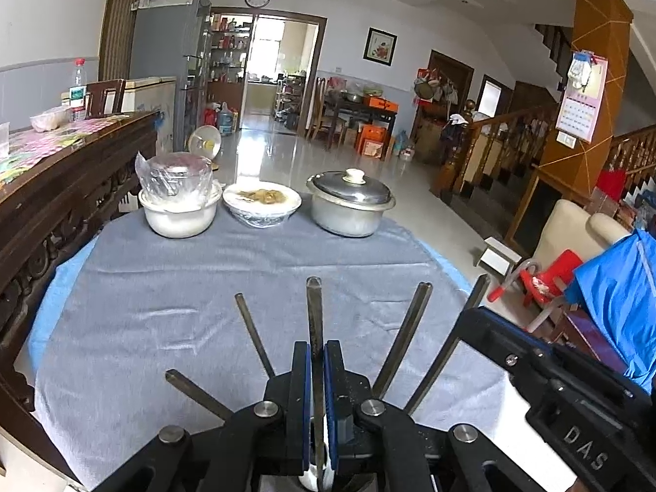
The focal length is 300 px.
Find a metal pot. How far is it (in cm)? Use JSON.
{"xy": [349, 202], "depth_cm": 65.0}
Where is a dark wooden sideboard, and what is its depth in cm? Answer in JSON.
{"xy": [79, 191], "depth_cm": 47.4}
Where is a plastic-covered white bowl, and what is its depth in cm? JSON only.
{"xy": [185, 224], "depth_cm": 56.5}
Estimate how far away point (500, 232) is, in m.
2.318
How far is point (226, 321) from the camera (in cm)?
44.0
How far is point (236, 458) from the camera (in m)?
0.060
